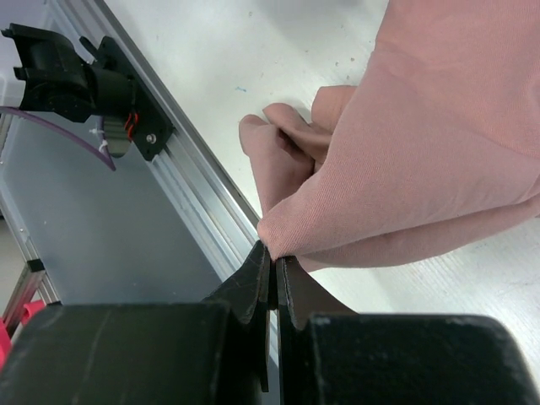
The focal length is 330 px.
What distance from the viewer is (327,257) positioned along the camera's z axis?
0.468ft

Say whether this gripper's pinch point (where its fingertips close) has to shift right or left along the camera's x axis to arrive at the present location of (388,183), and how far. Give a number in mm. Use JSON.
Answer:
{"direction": "right", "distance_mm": 53}

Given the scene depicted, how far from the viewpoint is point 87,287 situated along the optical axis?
626mm

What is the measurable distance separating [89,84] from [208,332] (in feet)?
1.492

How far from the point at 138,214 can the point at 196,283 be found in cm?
14.8

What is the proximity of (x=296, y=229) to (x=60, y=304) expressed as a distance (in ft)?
2.504

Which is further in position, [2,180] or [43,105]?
[2,180]

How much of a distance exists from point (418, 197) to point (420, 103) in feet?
0.237

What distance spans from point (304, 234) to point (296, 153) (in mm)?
166

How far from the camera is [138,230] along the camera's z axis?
51.6 cm

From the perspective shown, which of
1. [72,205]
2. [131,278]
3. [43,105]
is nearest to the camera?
[43,105]

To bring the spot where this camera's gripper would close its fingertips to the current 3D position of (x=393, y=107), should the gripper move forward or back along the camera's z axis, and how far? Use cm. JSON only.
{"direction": "forward", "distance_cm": 4.1}

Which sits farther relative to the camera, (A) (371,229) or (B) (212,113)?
(B) (212,113)

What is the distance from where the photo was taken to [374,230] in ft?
0.501

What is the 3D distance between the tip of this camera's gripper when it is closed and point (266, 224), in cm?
2.2

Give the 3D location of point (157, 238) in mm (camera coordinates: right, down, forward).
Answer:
(-178, 45, 493)

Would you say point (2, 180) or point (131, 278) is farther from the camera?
point (2, 180)

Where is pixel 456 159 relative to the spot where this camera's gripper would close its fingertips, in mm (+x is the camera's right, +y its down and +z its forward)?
(98, -43, 26)

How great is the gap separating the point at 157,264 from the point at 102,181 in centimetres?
18.0

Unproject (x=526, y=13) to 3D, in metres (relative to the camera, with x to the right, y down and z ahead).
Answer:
(0.166, -0.129, 0.218)

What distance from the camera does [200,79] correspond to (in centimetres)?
41.1

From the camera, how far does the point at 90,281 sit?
0.615m

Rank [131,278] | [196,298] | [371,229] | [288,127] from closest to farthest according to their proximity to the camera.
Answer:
[371,229] < [288,127] < [196,298] < [131,278]

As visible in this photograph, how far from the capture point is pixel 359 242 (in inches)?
6.19

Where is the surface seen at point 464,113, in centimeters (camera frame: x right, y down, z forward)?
(11.2, -5.6, 19.7)

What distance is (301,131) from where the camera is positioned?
0.982 feet

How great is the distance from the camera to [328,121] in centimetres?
28.7
